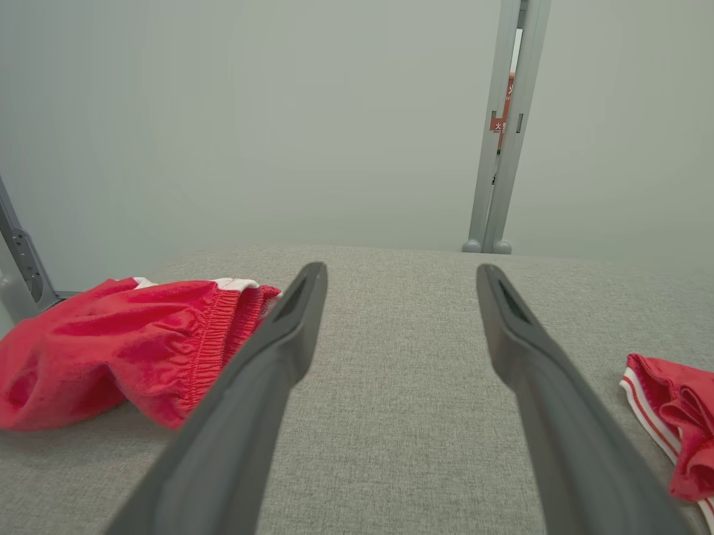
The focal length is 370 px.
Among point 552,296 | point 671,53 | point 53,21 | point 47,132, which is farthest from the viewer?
point 47,132

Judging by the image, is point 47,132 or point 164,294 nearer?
point 164,294

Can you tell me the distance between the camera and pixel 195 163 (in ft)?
2.383

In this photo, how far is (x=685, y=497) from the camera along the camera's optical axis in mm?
171

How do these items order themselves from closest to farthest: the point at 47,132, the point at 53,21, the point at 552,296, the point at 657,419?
the point at 657,419
the point at 552,296
the point at 53,21
the point at 47,132

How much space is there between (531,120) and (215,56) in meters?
0.571

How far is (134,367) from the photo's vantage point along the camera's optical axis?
0.674 feet

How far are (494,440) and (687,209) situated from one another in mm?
783

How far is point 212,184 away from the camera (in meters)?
0.745

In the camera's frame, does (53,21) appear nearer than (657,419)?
No

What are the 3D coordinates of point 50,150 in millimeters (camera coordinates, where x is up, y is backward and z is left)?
(231, -736, 600)

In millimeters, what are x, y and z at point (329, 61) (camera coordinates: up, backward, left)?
(356, -616, 47)

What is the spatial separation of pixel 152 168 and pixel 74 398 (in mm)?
646

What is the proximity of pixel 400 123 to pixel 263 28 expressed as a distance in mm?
277

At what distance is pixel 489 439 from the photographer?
217mm

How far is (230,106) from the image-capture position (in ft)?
2.193

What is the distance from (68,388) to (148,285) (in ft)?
0.336

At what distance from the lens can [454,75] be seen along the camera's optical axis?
1.991 feet

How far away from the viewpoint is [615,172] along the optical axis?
2.142 feet

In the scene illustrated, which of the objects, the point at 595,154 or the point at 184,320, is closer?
the point at 184,320

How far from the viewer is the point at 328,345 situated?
293 mm

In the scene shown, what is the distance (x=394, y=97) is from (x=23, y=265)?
860mm

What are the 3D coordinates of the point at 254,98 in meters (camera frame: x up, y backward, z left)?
(0.305, -0.657, 0.182)
